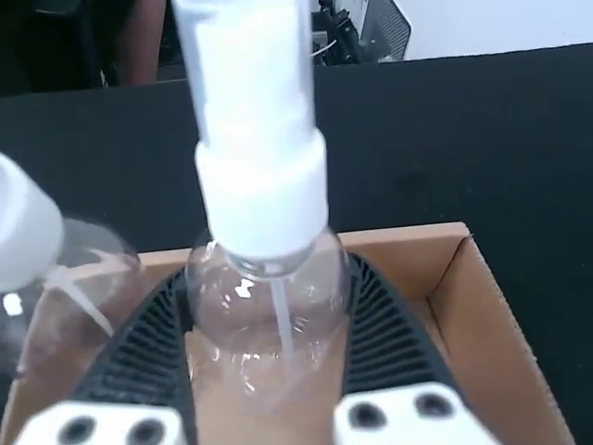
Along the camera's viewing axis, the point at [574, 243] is 8 inches out.
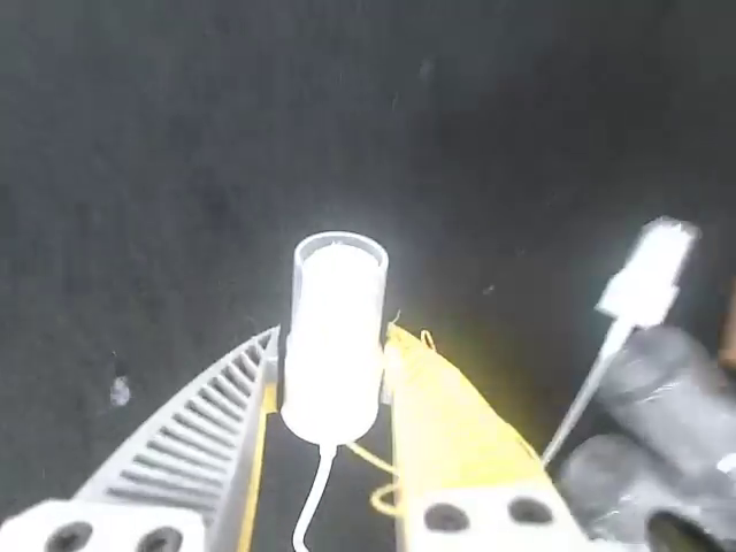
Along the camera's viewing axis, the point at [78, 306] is 9 inches out.
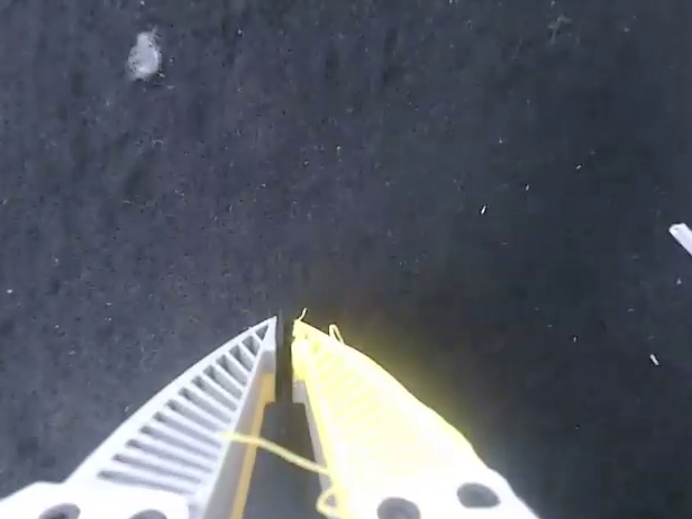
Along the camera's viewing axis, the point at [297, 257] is 6 inches out.
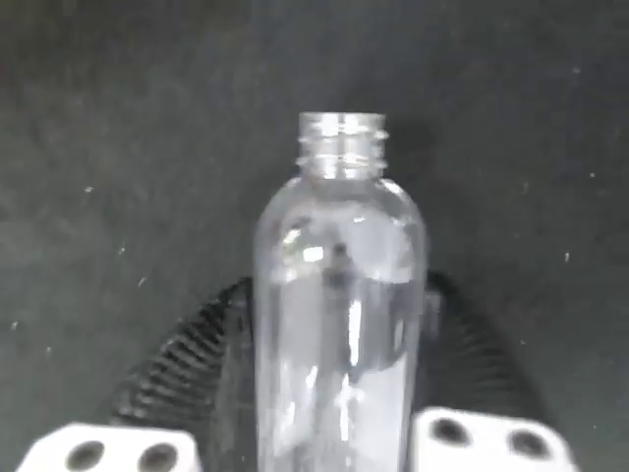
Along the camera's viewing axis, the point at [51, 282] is 6 inches out.
